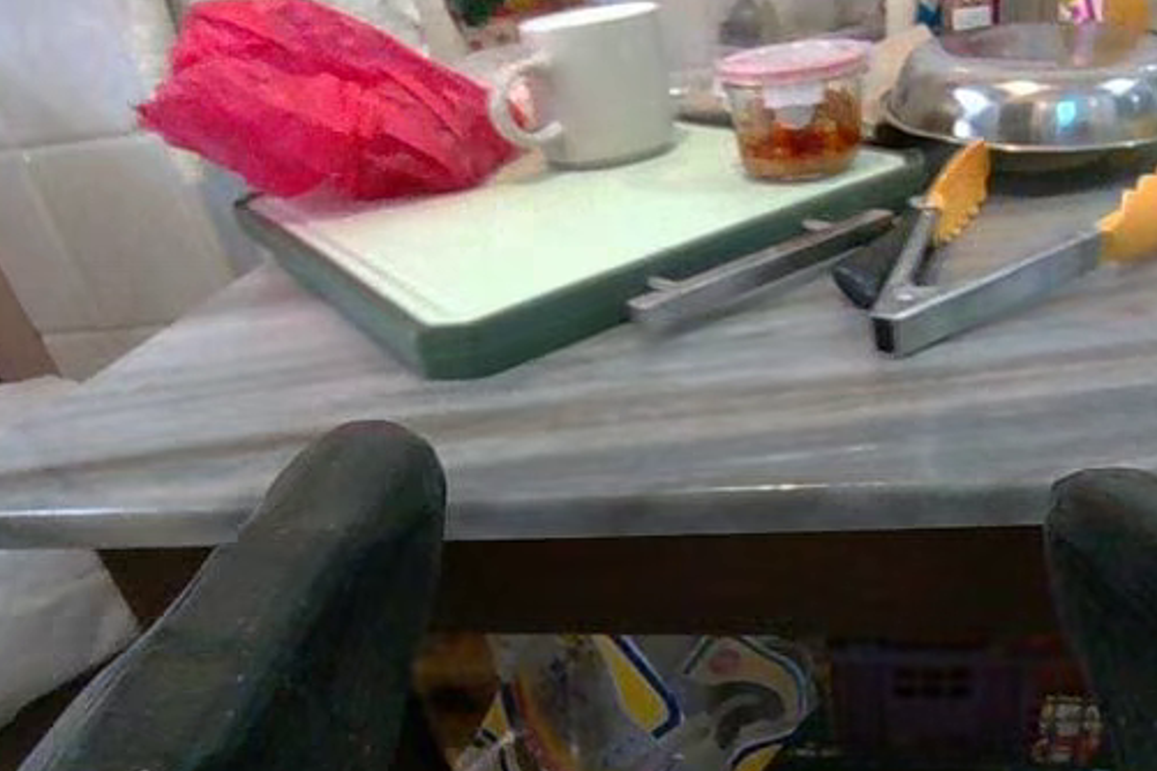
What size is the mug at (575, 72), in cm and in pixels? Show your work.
Physical size: about 8.5 cm
Edges: (567, 12), (589, 166)
Apparent size = sqrt((589 - 567)^2 + (166 - 12)^2) = 156 px
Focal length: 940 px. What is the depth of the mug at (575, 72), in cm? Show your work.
Depth = focal length * physical size / apparent size = 940 * 8.5 / 156 = 51.2 cm
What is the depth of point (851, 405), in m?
0.31
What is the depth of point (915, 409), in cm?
30.1
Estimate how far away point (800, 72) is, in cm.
44.5
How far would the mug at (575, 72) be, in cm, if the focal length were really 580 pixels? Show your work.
Depth = focal length * physical size / apparent size = 580 * 8.5 / 156 = 31.6 cm
